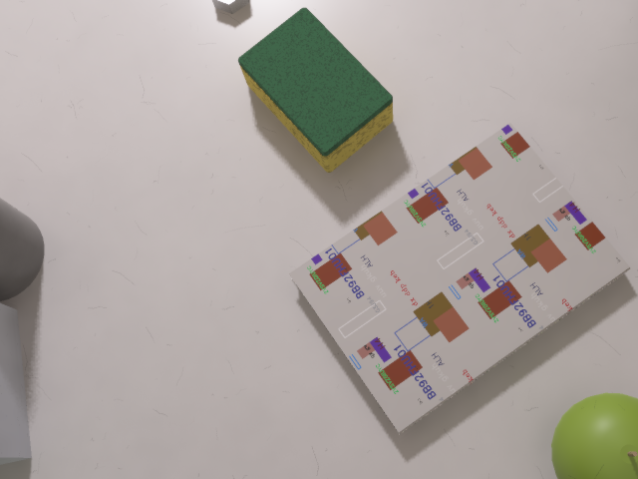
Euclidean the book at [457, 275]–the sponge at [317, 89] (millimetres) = 152
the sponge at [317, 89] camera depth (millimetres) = 534
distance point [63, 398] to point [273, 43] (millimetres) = 272
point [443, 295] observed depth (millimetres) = 513
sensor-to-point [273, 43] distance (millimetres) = 546
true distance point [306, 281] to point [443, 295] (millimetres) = 88
